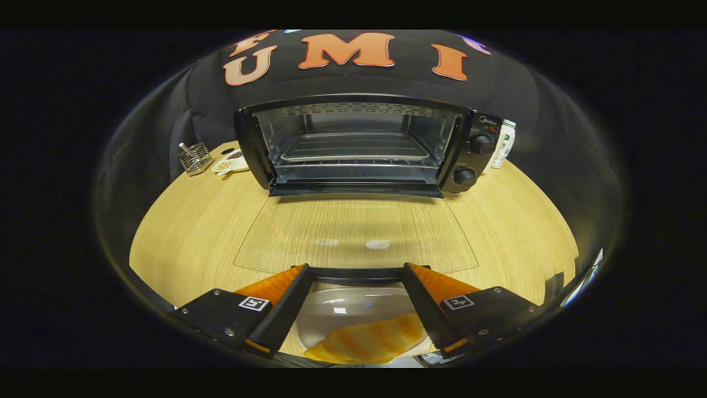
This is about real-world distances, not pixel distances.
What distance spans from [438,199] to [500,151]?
13.72 inches

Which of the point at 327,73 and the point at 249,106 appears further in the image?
the point at 327,73

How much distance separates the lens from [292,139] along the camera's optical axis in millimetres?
348

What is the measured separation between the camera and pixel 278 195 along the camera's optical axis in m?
0.29

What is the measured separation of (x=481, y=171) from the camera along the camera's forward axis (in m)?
0.25

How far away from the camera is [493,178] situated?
0.40 metres

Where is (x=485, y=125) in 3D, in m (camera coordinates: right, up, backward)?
(0.181, 0.131, -0.181)

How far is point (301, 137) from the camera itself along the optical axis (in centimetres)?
39.1

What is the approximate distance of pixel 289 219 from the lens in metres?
0.27

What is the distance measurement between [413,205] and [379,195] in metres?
0.07

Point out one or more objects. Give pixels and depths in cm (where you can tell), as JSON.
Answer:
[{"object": "golden pastry", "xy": [370, 342]}, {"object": "dark door handle", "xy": [356, 275]}, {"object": "small white dish", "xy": [229, 163], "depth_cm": 41.1}, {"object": "wire utensil holder", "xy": [194, 157]}, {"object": "white bottle", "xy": [504, 143], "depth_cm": 36.4}, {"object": "white plate", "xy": [342, 307]}]

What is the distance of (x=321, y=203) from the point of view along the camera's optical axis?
303 millimetres

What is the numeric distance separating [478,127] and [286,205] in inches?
13.20

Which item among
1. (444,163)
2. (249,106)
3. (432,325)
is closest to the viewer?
(432,325)

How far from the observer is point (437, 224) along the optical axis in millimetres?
269

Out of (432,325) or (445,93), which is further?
(445,93)

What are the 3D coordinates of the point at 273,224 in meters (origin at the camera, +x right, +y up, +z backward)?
(-0.132, -0.033, -0.261)

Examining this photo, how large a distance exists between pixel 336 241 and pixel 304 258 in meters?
0.05
